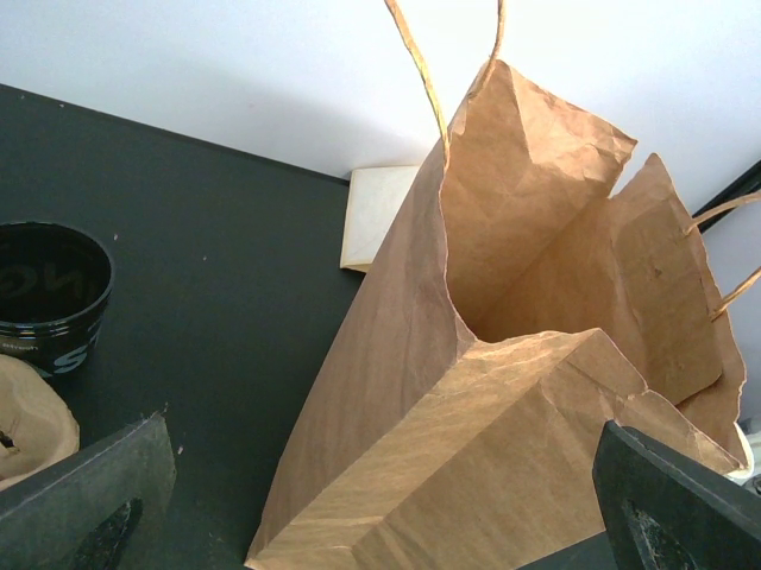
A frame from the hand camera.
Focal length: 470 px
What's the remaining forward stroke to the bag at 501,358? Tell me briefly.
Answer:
Around 5 centimetres forward.
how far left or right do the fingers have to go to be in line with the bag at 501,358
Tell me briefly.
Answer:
4 centimetres to the right to line up with the bag at 501,358.
